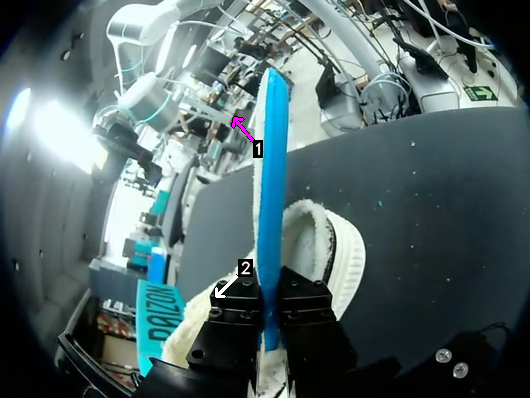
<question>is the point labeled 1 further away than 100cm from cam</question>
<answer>Yes.</answer>
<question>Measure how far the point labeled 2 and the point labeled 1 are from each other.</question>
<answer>198cm.</answer>
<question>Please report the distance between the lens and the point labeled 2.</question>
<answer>7cm.</answer>
